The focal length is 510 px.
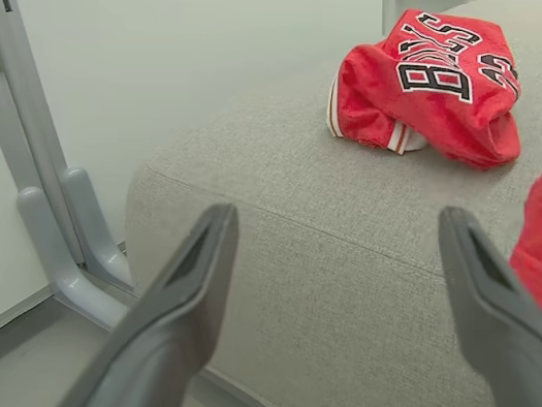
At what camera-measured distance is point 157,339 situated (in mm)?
74

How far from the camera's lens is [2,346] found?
2.622 feet

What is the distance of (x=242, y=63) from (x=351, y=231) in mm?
669

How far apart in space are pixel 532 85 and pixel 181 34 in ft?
1.87

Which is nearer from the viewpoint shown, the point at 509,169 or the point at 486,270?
the point at 486,270

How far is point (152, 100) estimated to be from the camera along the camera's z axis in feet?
2.81

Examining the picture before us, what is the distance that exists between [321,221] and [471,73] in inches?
6.76

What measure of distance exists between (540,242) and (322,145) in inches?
12.24

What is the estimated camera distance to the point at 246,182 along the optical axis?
47.5 centimetres

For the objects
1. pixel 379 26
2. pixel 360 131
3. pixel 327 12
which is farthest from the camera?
pixel 379 26

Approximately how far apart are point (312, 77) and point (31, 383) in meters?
0.57

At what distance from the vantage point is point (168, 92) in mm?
876

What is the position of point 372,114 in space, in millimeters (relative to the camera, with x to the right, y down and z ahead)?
(92, -81, 446)

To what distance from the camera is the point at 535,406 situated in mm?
62

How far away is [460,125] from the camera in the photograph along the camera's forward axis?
1.274ft

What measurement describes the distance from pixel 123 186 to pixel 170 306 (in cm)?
80.9

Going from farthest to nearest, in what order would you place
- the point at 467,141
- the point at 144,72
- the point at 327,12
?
1. the point at 327,12
2. the point at 144,72
3. the point at 467,141

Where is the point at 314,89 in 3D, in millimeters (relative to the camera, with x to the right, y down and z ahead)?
(54, -140, 610)

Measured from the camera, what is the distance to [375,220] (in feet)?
1.30

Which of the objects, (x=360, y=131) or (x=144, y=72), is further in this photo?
(x=144, y=72)

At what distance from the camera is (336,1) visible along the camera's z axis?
46.16 inches

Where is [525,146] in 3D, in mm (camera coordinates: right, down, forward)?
(229, -52, 432)

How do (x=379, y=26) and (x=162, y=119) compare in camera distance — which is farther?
(x=379, y=26)
